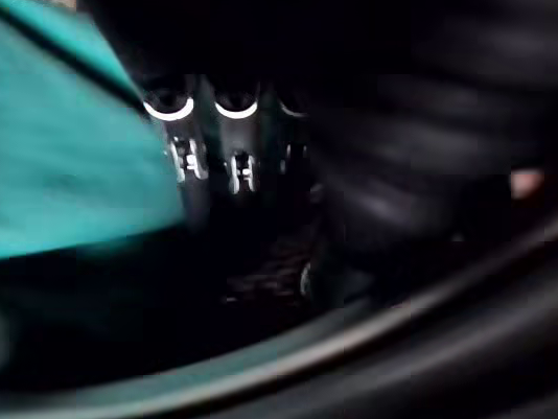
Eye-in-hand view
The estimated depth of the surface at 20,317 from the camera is 8.8 cm.
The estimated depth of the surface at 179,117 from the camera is 7.9 cm.
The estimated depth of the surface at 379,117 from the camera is 4.8 cm.
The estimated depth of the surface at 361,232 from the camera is 6.1 cm.
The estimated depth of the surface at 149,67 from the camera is 6.9 cm.
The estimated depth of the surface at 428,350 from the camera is 4.7 cm.
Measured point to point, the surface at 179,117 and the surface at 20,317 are 7.2 cm apart.
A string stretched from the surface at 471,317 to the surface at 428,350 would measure 0.8 cm.
